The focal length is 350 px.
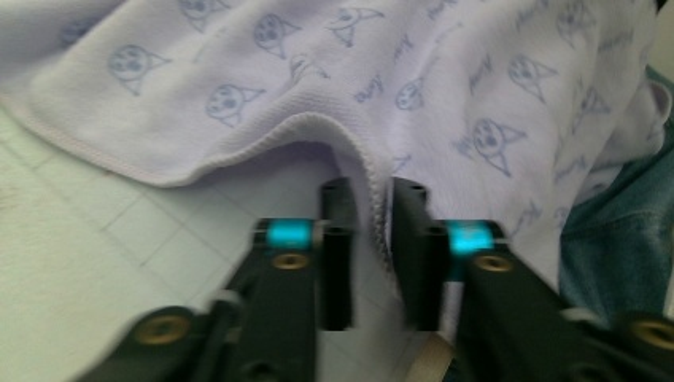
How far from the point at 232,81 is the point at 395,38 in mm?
82

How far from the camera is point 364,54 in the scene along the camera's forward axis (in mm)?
163

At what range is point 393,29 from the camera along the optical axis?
0.171m

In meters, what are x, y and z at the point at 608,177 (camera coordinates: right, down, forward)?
(0.215, -0.011, 0.272)

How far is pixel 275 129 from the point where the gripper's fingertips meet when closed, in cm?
4.2

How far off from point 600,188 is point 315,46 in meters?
0.255

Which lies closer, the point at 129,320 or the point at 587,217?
the point at 129,320

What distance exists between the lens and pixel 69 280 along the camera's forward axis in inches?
4.90

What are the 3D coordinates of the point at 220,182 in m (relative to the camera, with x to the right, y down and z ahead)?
(-0.049, -0.004, 0.144)

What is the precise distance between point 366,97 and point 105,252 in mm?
121

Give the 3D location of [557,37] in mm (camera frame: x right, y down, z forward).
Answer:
(114, -80, 178)

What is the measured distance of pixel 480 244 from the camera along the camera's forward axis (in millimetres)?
77

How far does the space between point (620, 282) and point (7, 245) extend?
0.321 meters

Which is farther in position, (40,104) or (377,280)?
(40,104)

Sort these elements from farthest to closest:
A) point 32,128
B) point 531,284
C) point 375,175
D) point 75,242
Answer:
1. point 32,128
2. point 75,242
3. point 375,175
4. point 531,284

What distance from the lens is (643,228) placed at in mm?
223

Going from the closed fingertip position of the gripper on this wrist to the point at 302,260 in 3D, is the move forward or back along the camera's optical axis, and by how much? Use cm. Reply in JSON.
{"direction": "back", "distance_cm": 4.3}

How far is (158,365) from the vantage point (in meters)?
0.049

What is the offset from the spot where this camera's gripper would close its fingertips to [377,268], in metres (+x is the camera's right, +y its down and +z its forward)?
(0.004, 0.018, 0.001)

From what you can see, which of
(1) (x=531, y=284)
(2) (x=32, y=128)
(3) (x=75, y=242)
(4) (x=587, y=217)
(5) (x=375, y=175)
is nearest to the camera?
(1) (x=531, y=284)

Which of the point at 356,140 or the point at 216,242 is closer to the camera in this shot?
the point at 356,140

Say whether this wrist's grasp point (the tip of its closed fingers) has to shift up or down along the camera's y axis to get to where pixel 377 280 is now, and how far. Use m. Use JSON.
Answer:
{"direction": "down", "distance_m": 0.023}

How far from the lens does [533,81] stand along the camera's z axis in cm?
16.7

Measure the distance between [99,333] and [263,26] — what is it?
14.9cm

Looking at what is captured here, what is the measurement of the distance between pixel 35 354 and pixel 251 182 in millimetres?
91

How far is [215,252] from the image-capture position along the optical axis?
131 mm

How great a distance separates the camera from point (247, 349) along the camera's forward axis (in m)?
0.049
